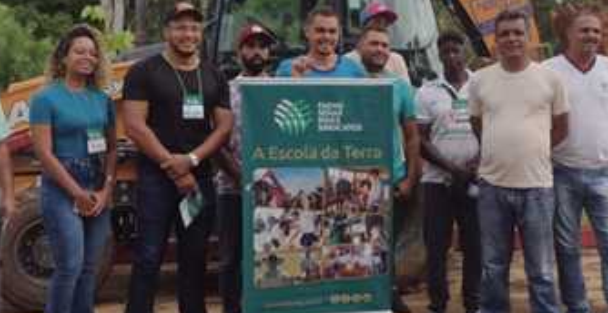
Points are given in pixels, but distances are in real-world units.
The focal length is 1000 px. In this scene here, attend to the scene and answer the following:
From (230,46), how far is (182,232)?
197 centimetres

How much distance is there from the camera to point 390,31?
21.9 feet

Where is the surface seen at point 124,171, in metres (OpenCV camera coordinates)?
(-1.15, 0.10, 6.57)

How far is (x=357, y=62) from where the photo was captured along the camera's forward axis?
5.28m

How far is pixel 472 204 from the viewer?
212 inches

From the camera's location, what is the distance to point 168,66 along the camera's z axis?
16.4 ft

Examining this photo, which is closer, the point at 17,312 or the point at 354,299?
the point at 354,299

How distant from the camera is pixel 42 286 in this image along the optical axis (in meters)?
6.46

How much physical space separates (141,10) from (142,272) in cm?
262

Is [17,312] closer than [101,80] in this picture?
No

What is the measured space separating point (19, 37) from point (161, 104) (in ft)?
41.7

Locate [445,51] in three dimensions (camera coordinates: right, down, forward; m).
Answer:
(0.79, -0.58, 5.55)

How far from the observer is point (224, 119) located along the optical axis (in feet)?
16.5

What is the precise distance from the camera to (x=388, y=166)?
525 centimetres

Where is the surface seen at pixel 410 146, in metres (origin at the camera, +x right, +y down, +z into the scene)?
(0.56, -0.05, 5.23)

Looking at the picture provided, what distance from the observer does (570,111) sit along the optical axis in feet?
16.4

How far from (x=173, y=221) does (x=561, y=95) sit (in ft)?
6.67

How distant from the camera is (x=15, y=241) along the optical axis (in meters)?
6.44

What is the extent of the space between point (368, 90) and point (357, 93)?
6 cm

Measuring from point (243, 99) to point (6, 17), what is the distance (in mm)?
13178
